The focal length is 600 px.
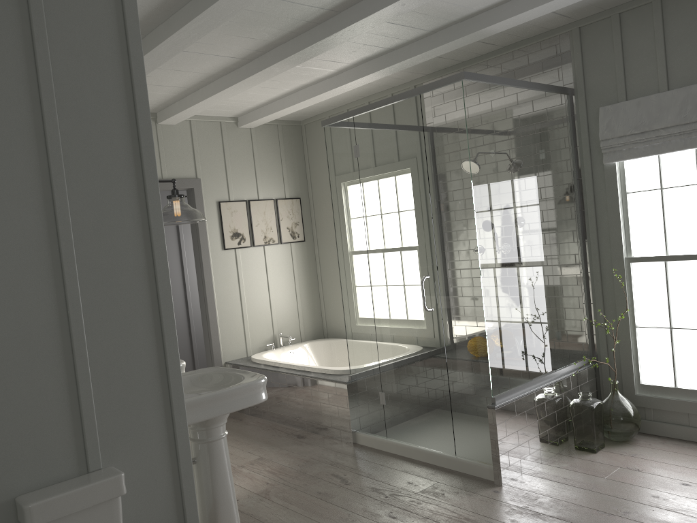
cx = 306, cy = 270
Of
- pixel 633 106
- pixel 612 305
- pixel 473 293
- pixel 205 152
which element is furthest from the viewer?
pixel 205 152

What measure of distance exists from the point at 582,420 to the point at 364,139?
2277 millimetres

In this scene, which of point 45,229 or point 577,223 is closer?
point 45,229

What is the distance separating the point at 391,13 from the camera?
3.26 m

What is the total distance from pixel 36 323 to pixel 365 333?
8.52 feet

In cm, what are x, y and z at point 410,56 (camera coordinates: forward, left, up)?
(414, -72, 147)

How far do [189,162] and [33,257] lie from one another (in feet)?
11.9

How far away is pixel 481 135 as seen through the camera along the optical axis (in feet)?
11.4

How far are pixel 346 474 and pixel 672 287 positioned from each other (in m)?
2.37

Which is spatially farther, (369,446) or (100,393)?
(369,446)

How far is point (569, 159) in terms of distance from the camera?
4.12m

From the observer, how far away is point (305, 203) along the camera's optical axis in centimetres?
636

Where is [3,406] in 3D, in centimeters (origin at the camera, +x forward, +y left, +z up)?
(195, 98, -44)

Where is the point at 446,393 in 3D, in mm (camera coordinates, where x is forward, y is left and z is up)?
(3739, -868, -764)

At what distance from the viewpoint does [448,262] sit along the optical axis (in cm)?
361

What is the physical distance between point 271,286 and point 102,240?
3.90 m

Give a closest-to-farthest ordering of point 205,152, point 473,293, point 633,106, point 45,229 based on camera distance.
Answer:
point 45,229
point 473,293
point 633,106
point 205,152

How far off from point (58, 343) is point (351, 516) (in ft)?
6.40

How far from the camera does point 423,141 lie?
12.0 ft

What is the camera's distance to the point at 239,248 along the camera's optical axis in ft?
19.0

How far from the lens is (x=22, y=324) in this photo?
199 centimetres

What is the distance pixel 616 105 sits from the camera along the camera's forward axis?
389 centimetres

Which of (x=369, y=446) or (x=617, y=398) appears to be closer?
(x=617, y=398)
